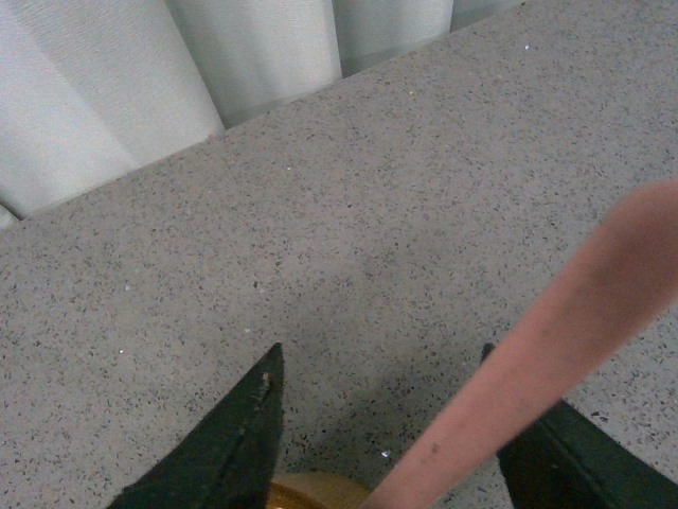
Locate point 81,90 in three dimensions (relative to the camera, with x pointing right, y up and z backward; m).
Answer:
(-0.156, 0.102, -0.252)

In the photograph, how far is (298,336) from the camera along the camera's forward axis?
24.5 cm

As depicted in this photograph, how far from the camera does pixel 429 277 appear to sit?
0.833 feet

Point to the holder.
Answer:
(313, 493)

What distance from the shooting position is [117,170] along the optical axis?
31.3cm

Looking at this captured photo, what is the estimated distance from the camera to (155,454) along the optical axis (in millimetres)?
224

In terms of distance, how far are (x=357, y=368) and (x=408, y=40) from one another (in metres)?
0.291

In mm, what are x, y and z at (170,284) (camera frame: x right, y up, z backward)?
(-108, -16, -268)

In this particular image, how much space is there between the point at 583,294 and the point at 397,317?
212 mm

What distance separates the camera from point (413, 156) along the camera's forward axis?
0.295 m

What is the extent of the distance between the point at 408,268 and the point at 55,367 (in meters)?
0.221

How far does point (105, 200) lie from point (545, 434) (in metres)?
0.318

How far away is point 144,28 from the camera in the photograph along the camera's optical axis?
246mm

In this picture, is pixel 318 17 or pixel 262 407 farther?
pixel 318 17

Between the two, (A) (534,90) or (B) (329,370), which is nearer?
(B) (329,370)

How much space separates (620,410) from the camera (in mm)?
212

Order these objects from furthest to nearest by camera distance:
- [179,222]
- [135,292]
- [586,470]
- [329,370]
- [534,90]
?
[534,90] > [179,222] > [135,292] > [329,370] > [586,470]

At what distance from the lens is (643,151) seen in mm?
279
